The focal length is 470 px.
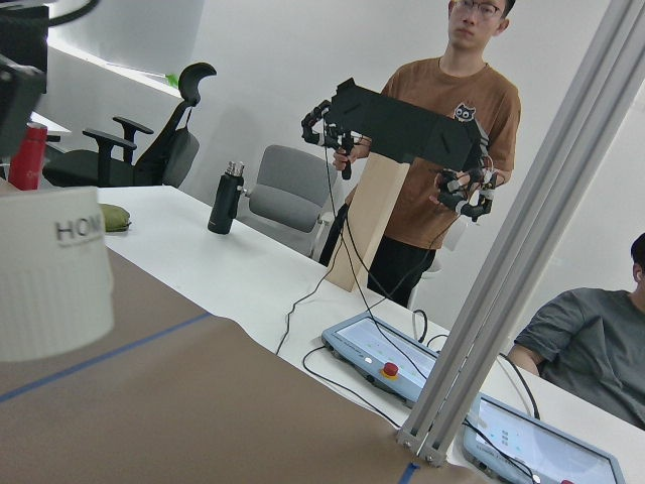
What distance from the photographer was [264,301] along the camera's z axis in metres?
1.120

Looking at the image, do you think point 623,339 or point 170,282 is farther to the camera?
point 623,339

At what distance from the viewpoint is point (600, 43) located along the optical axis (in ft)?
1.542

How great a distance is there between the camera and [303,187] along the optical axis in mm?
2653

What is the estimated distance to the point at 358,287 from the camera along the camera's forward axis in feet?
4.529

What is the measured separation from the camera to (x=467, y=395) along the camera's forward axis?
58.6 cm

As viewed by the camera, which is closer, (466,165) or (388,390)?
(388,390)

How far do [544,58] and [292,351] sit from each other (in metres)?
1.960

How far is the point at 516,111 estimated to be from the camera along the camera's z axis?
159.2 cm

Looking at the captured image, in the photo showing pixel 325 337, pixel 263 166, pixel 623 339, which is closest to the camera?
pixel 325 337

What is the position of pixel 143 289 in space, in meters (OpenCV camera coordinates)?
(-0.309, 0.085, 0.800)

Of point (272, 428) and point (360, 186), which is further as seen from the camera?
point (360, 186)

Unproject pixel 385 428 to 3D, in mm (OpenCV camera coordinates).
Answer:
(88, 266, 662)

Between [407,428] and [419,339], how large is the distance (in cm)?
54.5

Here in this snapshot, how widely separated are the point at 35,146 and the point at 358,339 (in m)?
0.856

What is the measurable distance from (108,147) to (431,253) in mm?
1617

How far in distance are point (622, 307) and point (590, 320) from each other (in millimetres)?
98

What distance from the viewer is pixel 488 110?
1606mm

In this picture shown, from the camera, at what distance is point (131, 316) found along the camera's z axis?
718 millimetres

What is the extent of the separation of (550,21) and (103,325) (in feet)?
8.069

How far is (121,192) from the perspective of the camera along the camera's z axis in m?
1.492

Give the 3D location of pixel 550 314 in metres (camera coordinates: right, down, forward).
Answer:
(0.699, 0.227, 1.434)

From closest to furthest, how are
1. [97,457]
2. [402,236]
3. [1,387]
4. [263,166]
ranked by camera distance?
[97,457]
[1,387]
[402,236]
[263,166]
